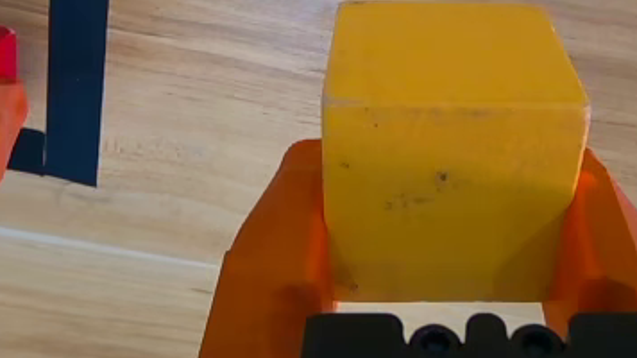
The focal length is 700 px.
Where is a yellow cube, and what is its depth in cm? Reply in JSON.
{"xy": [455, 106], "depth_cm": 10.6}
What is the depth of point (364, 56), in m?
0.12
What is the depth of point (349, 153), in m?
0.11
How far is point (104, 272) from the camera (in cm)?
29.3
